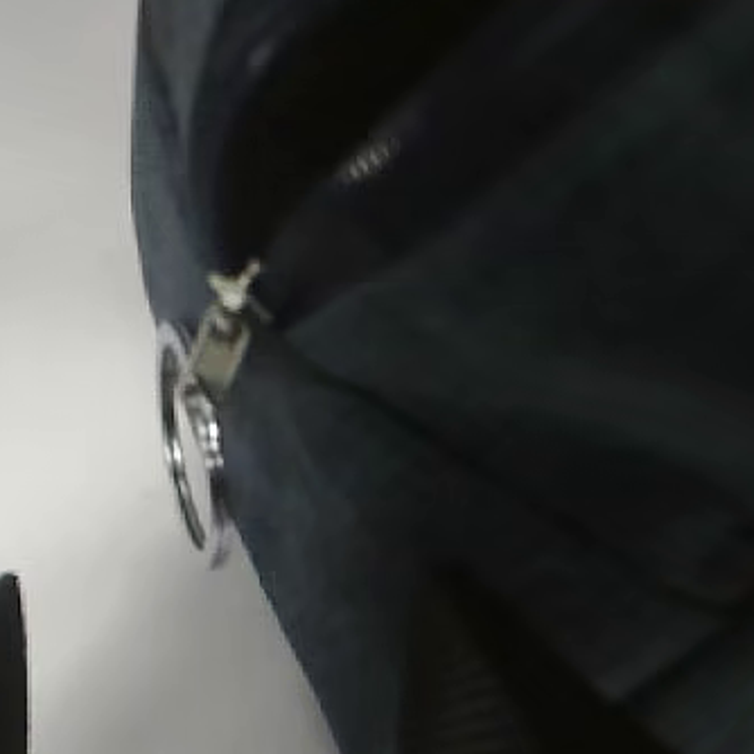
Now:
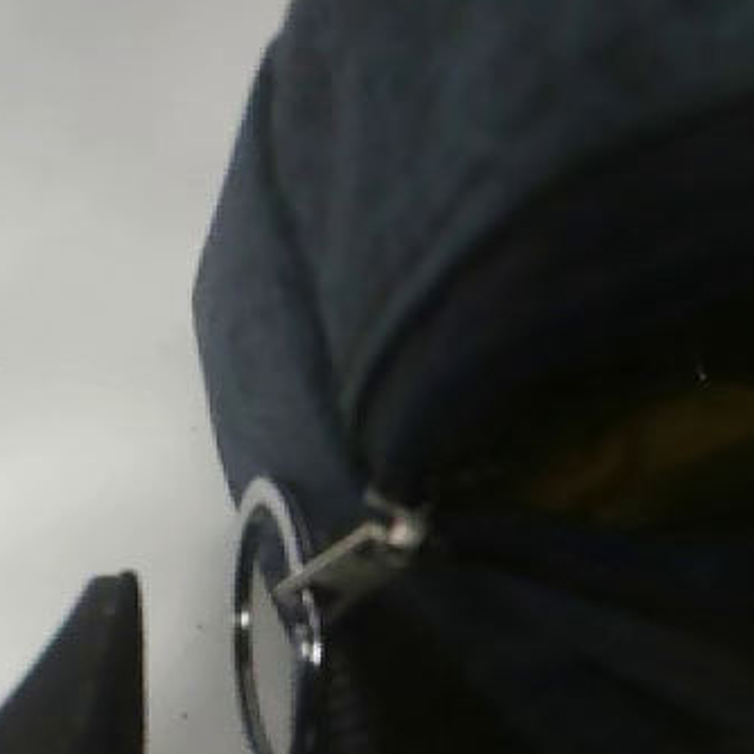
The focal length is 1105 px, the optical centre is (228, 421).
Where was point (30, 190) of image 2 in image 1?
[0, 130]
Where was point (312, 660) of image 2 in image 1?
[210, 452]
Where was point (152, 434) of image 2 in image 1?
[110, 337]
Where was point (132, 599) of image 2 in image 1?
on the gripper
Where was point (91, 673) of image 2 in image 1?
on the gripper
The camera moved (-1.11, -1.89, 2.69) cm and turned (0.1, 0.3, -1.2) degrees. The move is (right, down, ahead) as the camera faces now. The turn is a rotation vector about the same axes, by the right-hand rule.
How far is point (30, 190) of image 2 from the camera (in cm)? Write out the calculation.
Same point in image 1: (0, 130)
Lens distortion: small
Corrected for the turn = (0, 130) rotated by (-0.1, -0.3, 1.2) degrees = (0, 127)
Disparity in y = 127 - 190 = -63 px
Pixels from centre = 127 - 421 = -294 px
Depth = (focal length * move down - pixels from centre * move ahead) / disparity = (1105 * (-1.89) - (-294) * 2.69) / (-63) = (-2088.45 - (-790.86)) / (-63) = -1297.59 / (-63) = 20.6 cm
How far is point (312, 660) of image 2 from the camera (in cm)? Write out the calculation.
Same point in image 1: (210, 452)
Lens distortion: small
Corrected for the turn = (210, 452) rotated by (-0.1, -0.3, 1.2) degrees = (204, 453)
Disparity in y = 453 - 660 = -207 px
Pixels from centre = 453 - 421 = 32 px
Depth = (focal length * move down - pixels from centre * move ahead) / disparity = (1105 * (-1.89) - 32 * 2.69) / (-207) = (-2088.45 - 86.08) / (-207) = -2174.53 / (-207) = 10.5 cm
